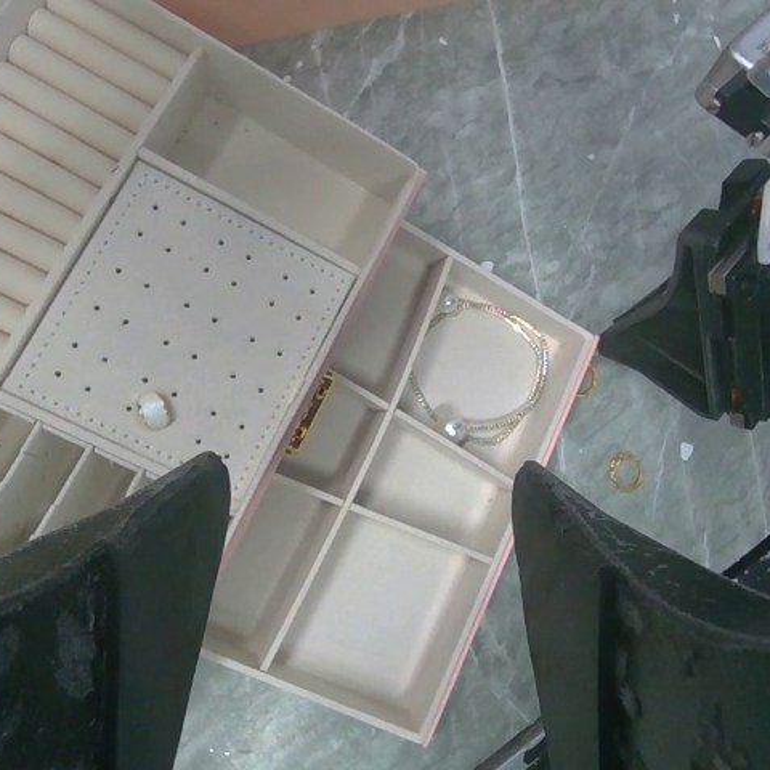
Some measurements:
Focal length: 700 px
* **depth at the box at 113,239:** 26 cm
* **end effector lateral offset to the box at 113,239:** Left: 10 cm
